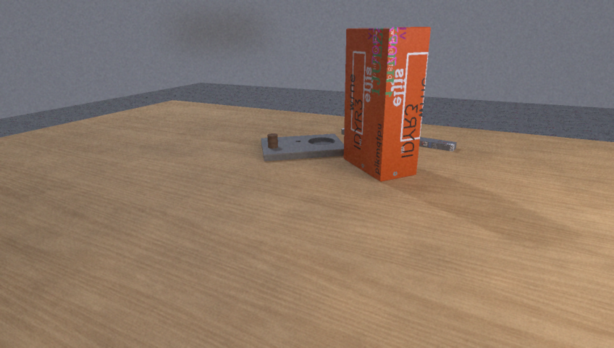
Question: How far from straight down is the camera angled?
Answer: 68 degrees

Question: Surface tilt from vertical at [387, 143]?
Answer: 0 degrees

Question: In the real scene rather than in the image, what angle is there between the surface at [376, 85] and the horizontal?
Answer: 90 degrees

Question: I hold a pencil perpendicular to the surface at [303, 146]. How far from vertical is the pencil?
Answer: 1 degree

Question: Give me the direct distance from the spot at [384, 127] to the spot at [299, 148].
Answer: 5 in

